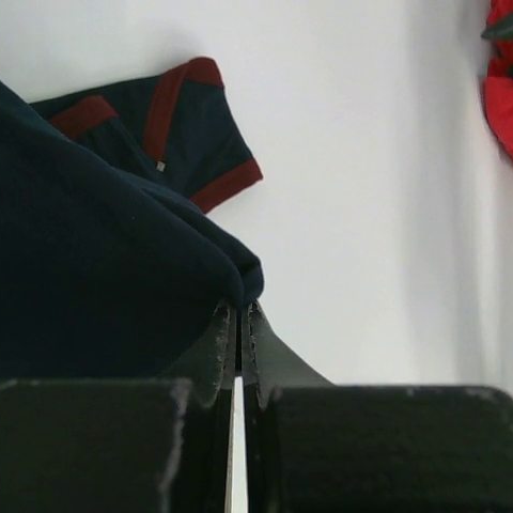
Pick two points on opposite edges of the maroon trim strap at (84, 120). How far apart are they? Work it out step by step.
Real size ≈ 1.6 cm
Edge pixels: (76, 105), (89, 129)
Size in the image = √((89 − 76)² + (129 − 105)²) = 27 px
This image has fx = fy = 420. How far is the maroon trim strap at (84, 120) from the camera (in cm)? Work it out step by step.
Distance = focal length × real size ÷ size in the image = 420 × 1.6 ÷ 27 = 24.9 cm
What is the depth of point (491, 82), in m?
0.445
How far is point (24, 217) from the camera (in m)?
0.189
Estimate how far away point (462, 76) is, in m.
0.446
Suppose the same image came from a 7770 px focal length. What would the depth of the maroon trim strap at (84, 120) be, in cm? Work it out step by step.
Distance = focal length × real size ÷ size in the image = 7770 × 1.6 ÷ 27 = 460.4 cm
